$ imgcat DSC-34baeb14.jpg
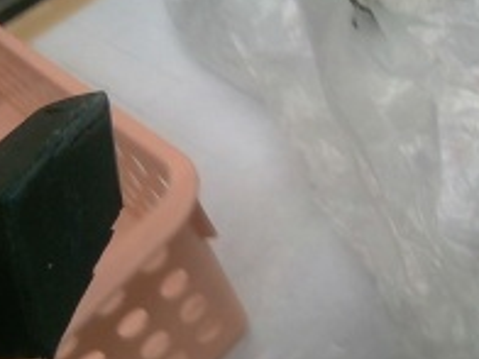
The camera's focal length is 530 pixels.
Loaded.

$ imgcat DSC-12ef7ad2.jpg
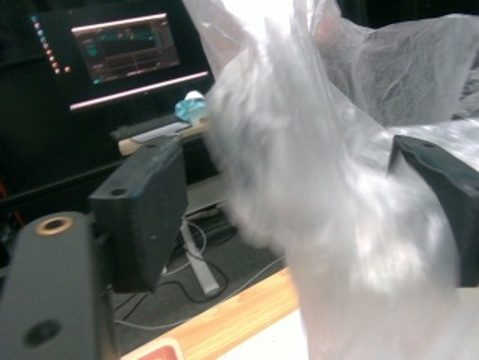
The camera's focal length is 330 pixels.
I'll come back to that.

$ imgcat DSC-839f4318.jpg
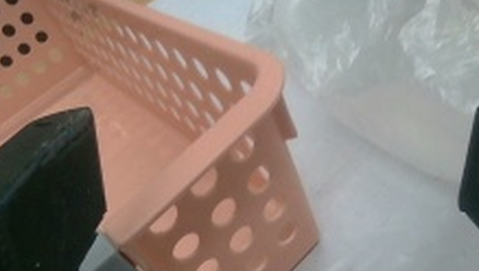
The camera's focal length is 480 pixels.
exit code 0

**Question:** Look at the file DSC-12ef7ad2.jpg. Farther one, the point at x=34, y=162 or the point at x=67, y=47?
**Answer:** The point at x=34, y=162

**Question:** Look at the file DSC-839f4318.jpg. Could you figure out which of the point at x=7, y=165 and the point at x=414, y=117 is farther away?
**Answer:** The point at x=414, y=117

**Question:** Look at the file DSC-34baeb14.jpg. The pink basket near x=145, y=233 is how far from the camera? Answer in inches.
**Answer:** 5.1 inches

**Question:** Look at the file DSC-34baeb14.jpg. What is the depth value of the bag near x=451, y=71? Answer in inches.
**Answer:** 9.8 inches

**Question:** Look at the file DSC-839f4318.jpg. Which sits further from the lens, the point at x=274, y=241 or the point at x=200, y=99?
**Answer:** The point at x=200, y=99

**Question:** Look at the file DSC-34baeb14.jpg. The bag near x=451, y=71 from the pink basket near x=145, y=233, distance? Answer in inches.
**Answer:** 7.2 inches

